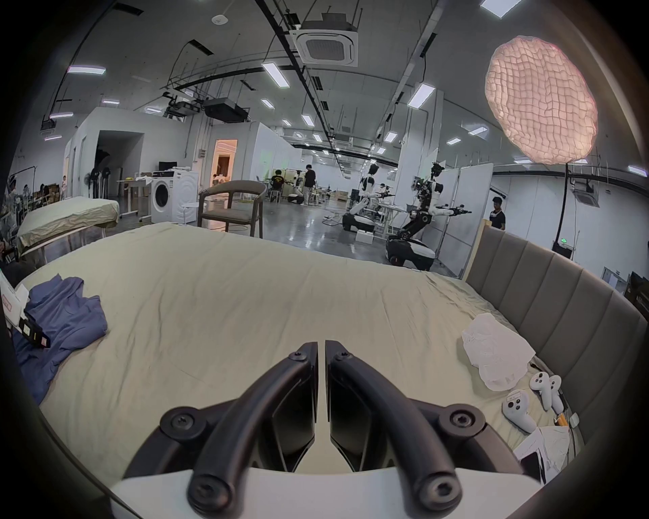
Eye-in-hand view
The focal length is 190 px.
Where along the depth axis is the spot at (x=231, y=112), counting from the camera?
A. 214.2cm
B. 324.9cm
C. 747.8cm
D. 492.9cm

D

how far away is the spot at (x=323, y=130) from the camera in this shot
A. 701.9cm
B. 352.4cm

A

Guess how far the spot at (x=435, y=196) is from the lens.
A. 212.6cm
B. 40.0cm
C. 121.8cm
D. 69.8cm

A

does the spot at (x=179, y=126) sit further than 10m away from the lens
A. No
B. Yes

A

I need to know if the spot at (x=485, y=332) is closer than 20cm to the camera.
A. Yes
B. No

B

